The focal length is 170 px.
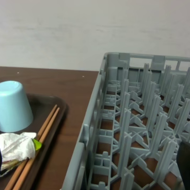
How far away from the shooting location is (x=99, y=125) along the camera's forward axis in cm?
34.5

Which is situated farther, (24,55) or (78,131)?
(24,55)

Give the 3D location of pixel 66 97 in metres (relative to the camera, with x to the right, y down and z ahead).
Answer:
(-0.078, 0.006, 0.460)

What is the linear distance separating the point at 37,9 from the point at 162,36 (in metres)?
0.396

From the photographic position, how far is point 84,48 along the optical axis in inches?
22.52

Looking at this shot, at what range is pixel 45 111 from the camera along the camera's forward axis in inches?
15.54

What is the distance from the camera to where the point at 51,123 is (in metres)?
0.352

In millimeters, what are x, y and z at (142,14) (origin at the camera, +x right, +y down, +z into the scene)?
(141, -238, 513)

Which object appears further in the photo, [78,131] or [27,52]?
[27,52]

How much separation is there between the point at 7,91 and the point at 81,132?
0.600ft

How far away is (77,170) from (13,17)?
1.791 feet

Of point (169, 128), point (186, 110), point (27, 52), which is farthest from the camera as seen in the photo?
point (27, 52)

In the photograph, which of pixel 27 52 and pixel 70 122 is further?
pixel 27 52

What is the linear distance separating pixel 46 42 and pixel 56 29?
5.5 cm

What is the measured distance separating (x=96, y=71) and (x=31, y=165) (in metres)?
0.409

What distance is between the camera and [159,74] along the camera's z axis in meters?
0.477

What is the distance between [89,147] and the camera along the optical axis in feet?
0.752

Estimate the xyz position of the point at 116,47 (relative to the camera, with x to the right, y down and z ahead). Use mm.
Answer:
(68, -156, 566)

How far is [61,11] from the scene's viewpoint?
0.520m

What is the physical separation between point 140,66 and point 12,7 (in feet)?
1.411

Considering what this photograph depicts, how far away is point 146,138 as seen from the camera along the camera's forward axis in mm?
329

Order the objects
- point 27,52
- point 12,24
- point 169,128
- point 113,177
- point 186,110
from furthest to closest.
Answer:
point 27,52, point 12,24, point 169,128, point 186,110, point 113,177

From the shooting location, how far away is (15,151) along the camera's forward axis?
0.838 ft
